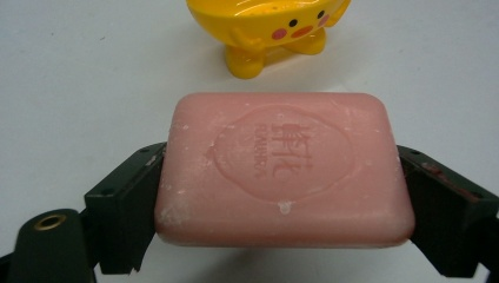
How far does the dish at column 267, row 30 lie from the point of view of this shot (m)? 0.157 metres.
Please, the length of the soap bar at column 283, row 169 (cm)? 7.3 centimetres.
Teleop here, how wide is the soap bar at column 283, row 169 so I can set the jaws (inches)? 2.0 inches.
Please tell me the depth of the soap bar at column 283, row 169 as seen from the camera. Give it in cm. 7.6 centimetres.
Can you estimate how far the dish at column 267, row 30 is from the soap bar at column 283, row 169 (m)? 0.112 metres.
